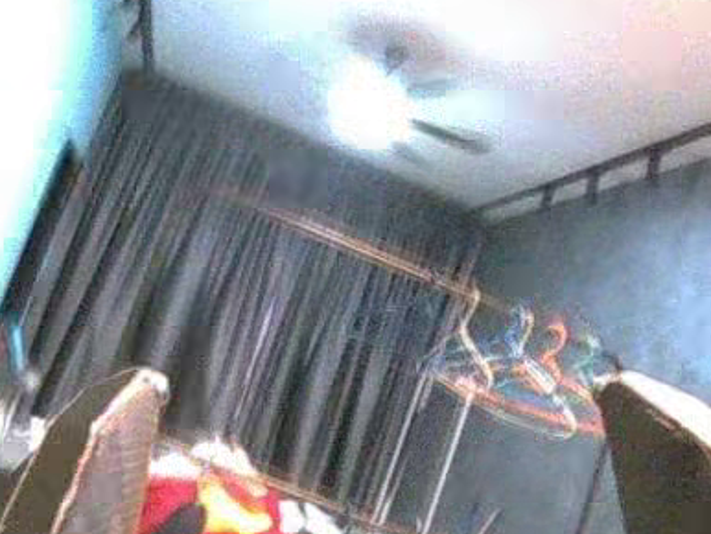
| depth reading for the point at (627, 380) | 10.8 cm |
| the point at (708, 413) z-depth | 9.3 cm |
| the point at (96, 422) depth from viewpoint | 8.7 cm |
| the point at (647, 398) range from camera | 9.9 cm |
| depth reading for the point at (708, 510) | 8.0 cm |
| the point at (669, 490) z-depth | 8.6 cm |
